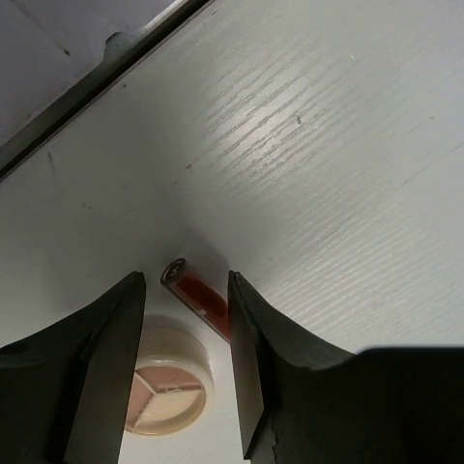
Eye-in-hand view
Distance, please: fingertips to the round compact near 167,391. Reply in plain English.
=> Distance from the fingertips to the round compact near 167,391: 49 mm.
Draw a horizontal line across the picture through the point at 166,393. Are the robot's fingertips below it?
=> No.
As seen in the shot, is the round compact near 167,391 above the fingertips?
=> No.
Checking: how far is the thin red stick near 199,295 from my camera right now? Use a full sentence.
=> The camera sees the thin red stick near 199,295 at a depth of 147 mm.
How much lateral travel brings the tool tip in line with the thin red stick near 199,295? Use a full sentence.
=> The side-to-side move that centers the gripper on the thin red stick near 199,295 is 6 mm right.
